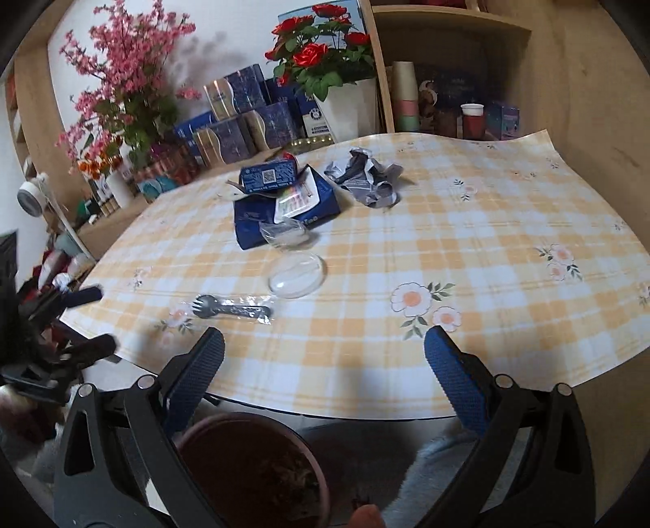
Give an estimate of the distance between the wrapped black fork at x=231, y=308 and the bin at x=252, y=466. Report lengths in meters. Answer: 0.387
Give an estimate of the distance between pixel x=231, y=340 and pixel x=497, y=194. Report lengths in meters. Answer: 0.413
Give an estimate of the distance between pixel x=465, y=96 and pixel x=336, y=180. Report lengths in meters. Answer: 0.662
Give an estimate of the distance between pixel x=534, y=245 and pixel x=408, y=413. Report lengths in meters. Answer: 0.245
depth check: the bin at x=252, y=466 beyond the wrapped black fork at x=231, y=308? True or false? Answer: True
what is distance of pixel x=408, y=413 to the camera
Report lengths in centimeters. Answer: 14.7
